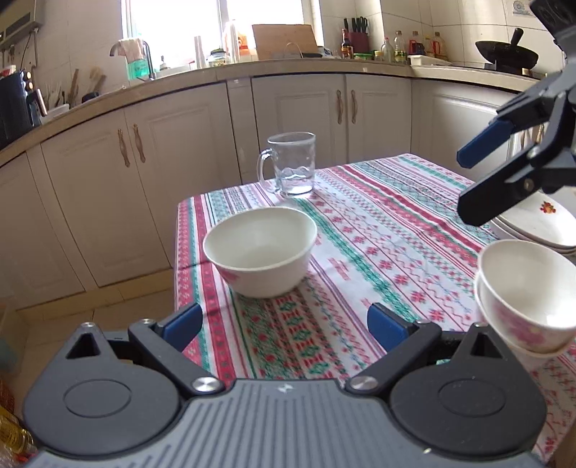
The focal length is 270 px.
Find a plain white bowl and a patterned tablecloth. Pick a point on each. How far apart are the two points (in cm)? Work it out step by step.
Plain white bowl: pixel (261, 248), depth ≈ 29.9 cm
Patterned tablecloth: pixel (360, 234), depth ≈ 33.5 cm
Difference across the image ≈ 12.4 cm
Depth difference = 33.5 - 29.9 = 3.6 cm
Total distance = √(difference across the image² + depth difference²) = √(12.4² + 3.6²) = 12.9 cm
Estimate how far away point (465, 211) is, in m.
0.11
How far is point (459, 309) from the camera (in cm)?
20.9
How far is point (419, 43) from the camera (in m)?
1.05
